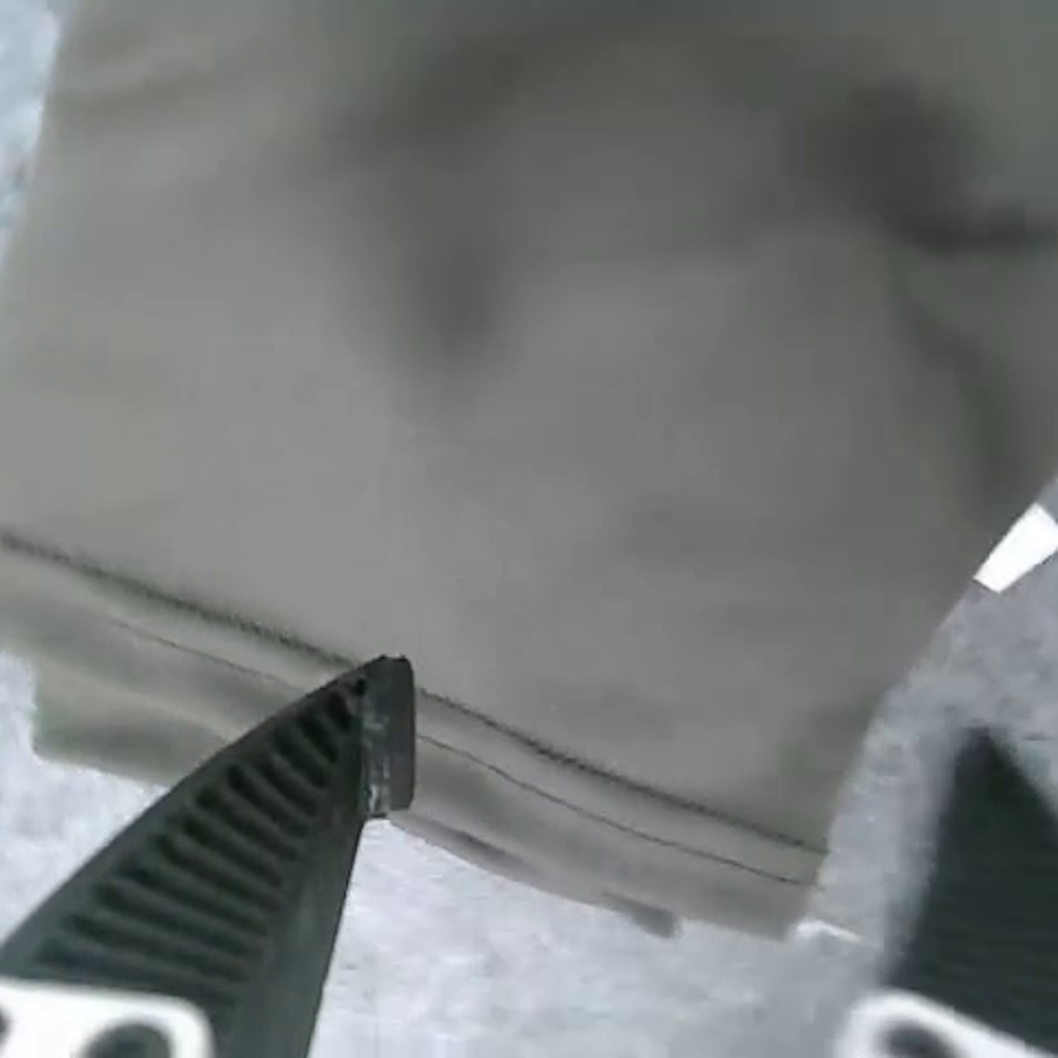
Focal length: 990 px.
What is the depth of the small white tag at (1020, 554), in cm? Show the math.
Physical size ≈ 1.7 cm
Opposite edges: (986, 589), (1056, 519)
Size in pixels = sqrt((1056 - 986)^2 + (589 - 519)^2) = 99 px
Depth = focal length * physical size / size in pixels = 990 * 1.7 / 99 = 17.0 cm
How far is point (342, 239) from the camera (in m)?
0.165
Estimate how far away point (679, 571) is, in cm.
18.6
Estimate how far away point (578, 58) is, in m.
0.156
